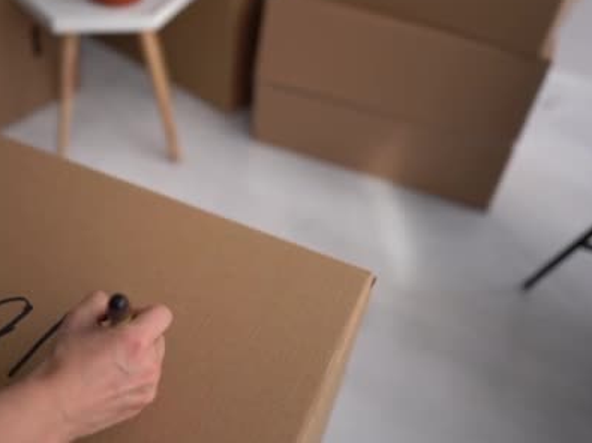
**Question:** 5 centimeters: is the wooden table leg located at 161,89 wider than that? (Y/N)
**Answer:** N.

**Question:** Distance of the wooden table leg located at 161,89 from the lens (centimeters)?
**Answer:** About 154.2 centimeters.

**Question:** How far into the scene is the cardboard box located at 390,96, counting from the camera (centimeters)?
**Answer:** About 146.8 centimeters.

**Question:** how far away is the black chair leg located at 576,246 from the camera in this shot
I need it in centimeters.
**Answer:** About 129.8 centimeters.

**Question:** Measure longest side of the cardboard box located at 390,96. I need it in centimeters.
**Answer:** About 53.7 centimeters.

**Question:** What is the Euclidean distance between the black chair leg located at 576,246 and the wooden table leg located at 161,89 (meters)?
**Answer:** About 0.843 meters.

